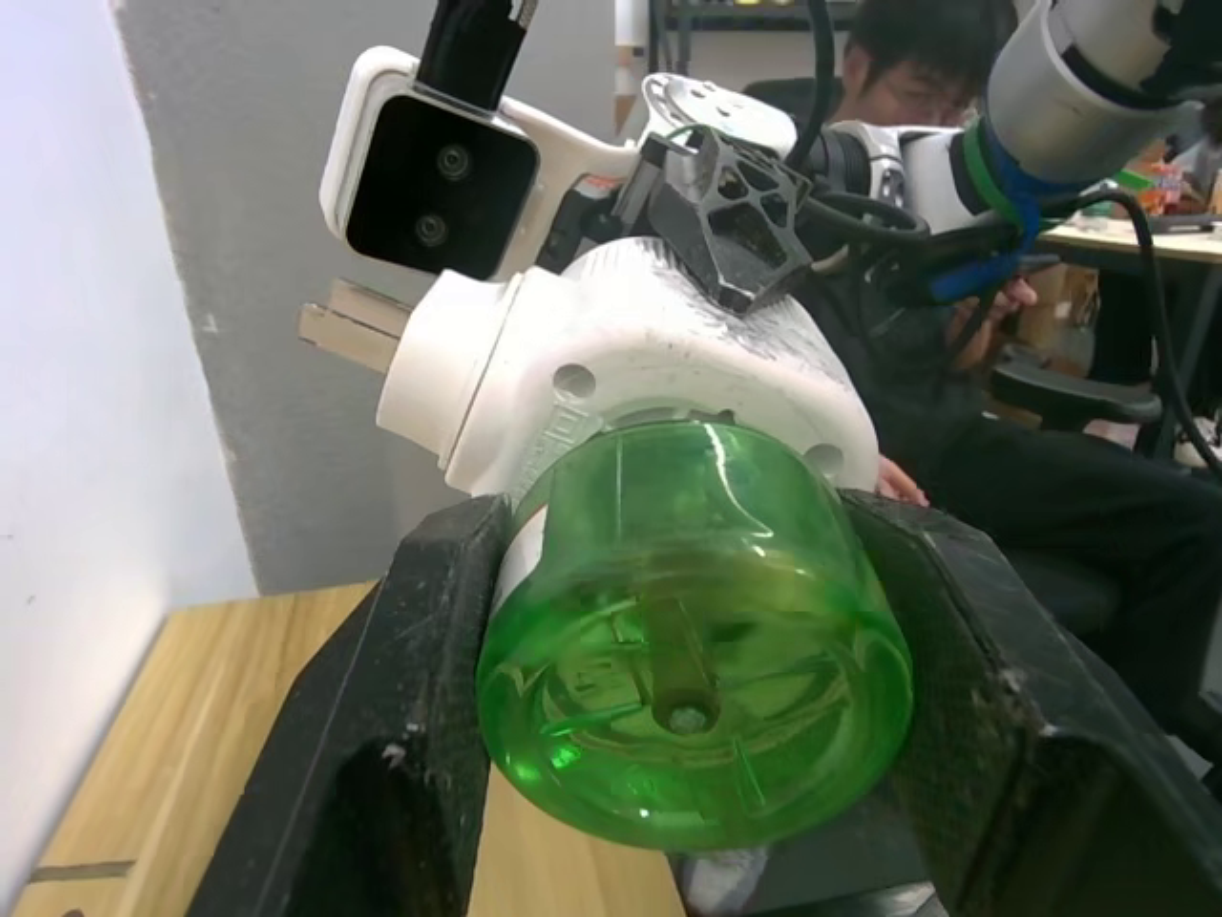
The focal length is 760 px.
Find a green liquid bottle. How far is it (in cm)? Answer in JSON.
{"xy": [697, 667], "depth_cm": 7.3}
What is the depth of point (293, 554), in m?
0.755
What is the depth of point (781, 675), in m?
0.074
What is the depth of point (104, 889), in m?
0.347
